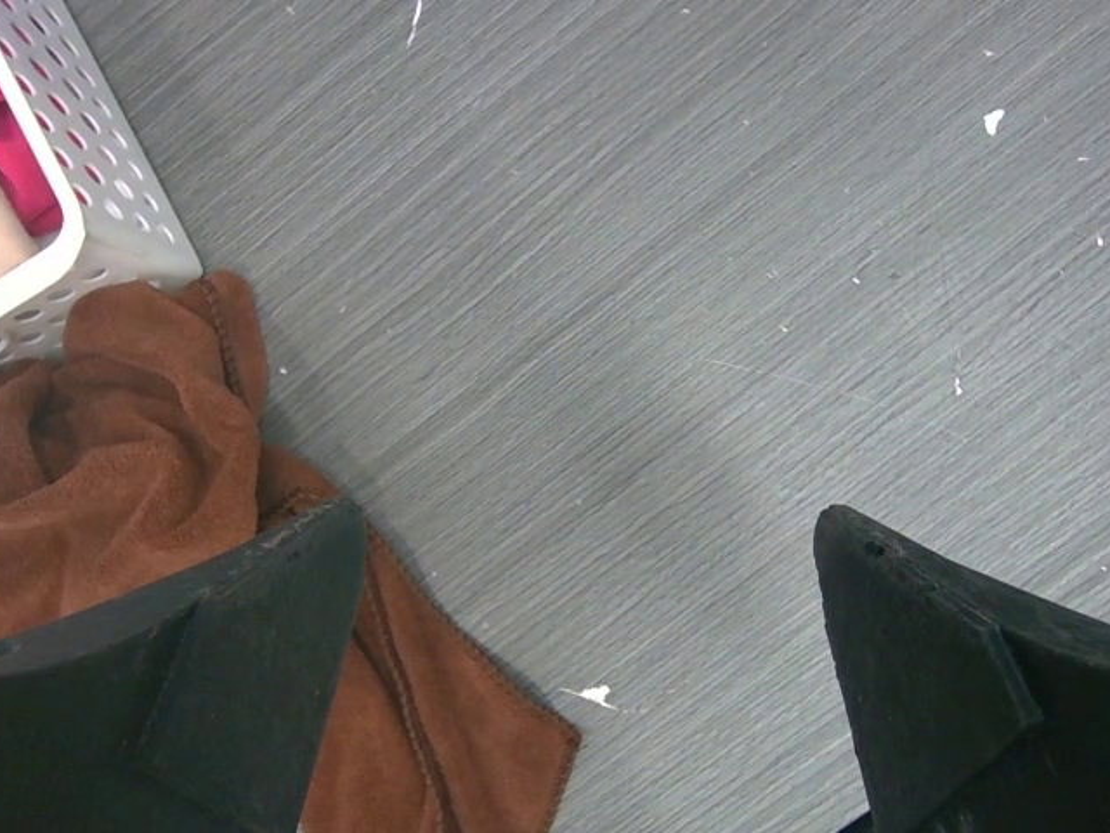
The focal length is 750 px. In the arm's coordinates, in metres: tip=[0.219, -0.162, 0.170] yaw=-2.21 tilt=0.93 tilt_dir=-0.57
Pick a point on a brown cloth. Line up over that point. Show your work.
Brown cloth: at (96, 476)
Spot straight below the gripper: (626, 487)
Error right in the picture ≈ -0.175 m
Error up in the picture ≈ 0.004 m
Picture right, in the arm's axes = (cos(yaw), sin(yaw)) = (cos(-2.21), sin(-2.21)) = (-0.597, -0.803)
Picture up, in the arm's axes = (-sin(yaw), cos(yaw)) = (0.803, -0.597)
Move = error right × picture right + error up × picture up = -0.175 × (-0.597, -0.803) + 0.004 × (0.803, -0.597) = (0.108, 0.138) m
New position = tip + move = (0.219, -0.162) + (0.108, 0.138) = (0.327, -0.024) m
Distance to move = √(0.108² + 0.138²) = 0.175 m
Lined up before the move (within 0.02 m)? 0.175 ≥ 0.02, so no
